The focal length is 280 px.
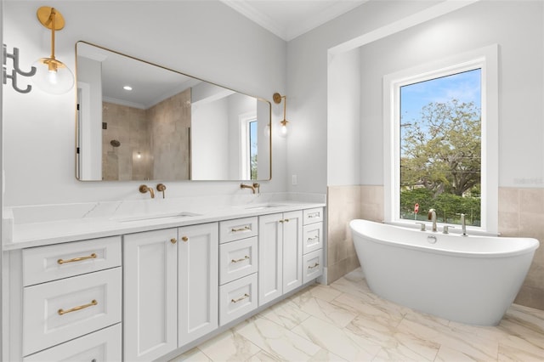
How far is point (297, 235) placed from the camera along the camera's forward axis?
2.58m

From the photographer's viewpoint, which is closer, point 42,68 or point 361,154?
point 42,68

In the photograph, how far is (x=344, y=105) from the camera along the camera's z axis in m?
3.14

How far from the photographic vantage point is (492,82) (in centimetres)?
254

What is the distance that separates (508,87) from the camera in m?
2.47

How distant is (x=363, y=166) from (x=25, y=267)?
3.15 metres

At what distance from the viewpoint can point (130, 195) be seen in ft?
6.68

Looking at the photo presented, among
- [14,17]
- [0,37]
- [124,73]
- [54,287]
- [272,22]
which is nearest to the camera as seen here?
[0,37]

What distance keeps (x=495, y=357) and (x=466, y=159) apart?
1.79 m

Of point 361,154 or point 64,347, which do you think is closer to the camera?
point 64,347

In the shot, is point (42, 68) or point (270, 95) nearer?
point (42, 68)

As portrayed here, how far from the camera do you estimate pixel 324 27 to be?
9.50ft

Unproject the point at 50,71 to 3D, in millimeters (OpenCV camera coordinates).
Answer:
(-1275, -629, 1608)

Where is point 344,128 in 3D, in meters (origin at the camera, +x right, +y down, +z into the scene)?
(0.82, -0.59, 3.15)

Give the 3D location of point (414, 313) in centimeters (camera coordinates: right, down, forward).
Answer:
(117, 109, 230)

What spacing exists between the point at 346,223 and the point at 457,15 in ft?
7.73

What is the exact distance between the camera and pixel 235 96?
2.70 m

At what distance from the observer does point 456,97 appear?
287 centimetres

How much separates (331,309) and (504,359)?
1142mm

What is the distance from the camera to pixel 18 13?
1611 mm

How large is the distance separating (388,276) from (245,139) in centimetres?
184

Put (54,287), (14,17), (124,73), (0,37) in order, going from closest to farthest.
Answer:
(0,37)
(54,287)
(14,17)
(124,73)

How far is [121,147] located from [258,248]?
49.9 inches
